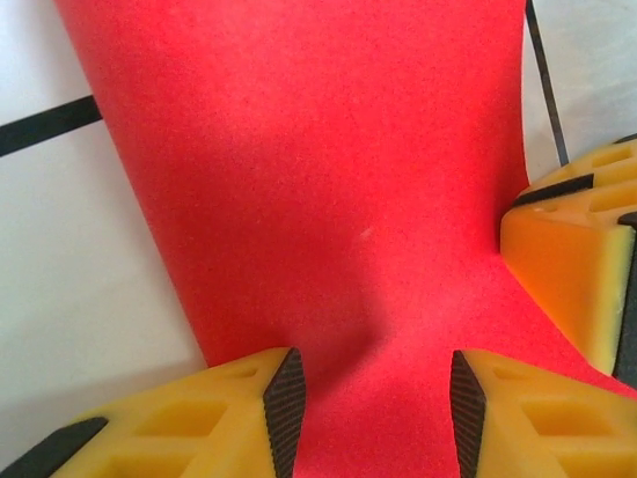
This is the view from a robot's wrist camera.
The axial distance from the jaws to the red sheet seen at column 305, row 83 is 19 mm.
In image space, the end effector points at the red sheet after moving up.
Centering the tool tip on the red sheet calls for a sideways translation of 14 mm to the left.
